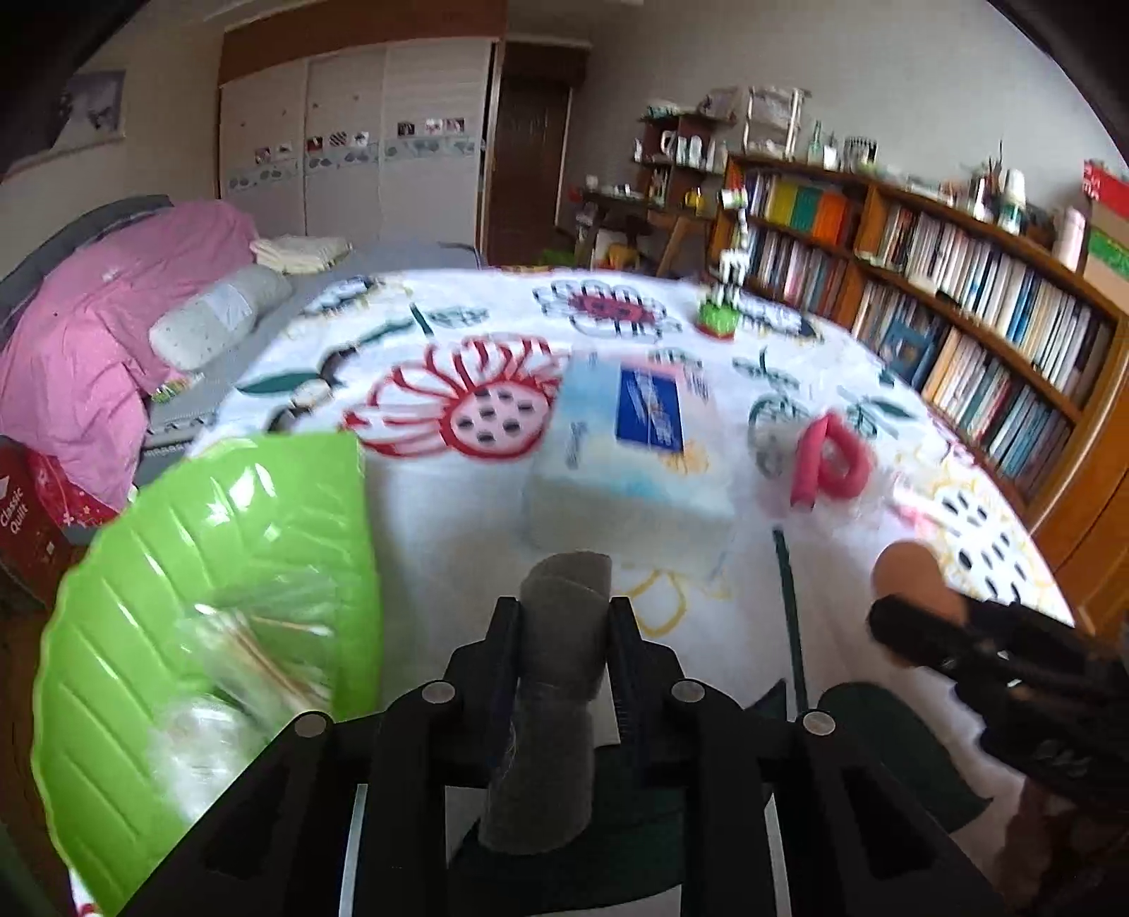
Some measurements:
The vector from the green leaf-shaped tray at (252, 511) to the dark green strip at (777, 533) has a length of 28.2 cm.
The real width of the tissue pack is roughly 8.4 cm.
